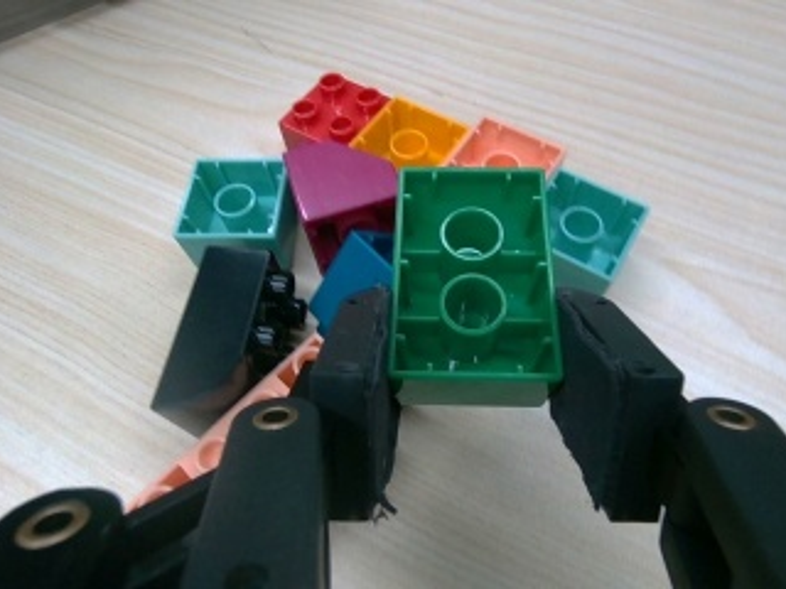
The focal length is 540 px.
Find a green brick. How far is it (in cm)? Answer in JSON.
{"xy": [475, 354], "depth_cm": 9.0}
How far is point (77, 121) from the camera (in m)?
0.220
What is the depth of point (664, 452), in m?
0.072
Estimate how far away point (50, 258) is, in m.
0.187
